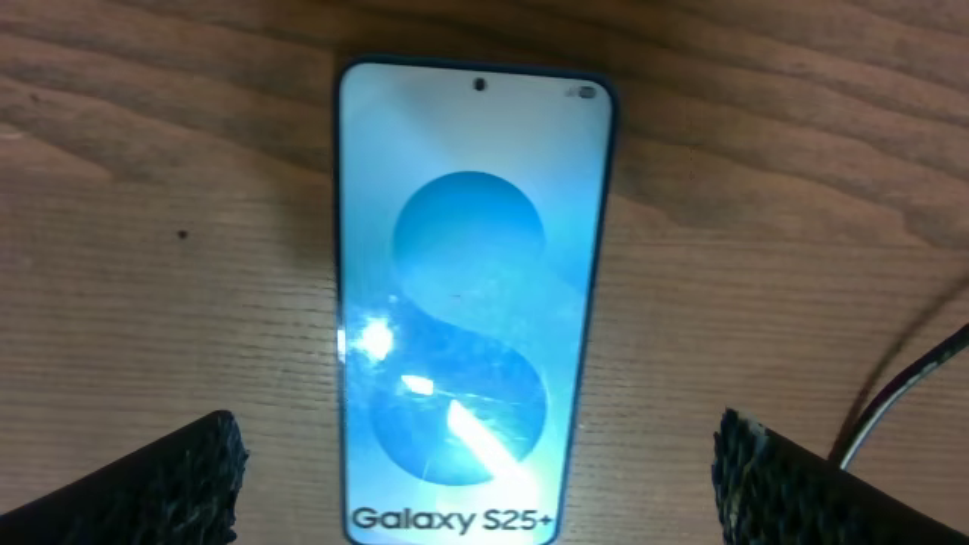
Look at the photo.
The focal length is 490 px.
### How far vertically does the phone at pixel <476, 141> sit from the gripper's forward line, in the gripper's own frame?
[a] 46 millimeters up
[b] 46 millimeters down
[a] 46 millimeters up

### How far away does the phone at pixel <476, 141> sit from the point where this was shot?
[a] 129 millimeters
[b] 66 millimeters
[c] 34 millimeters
[a] 129 millimeters

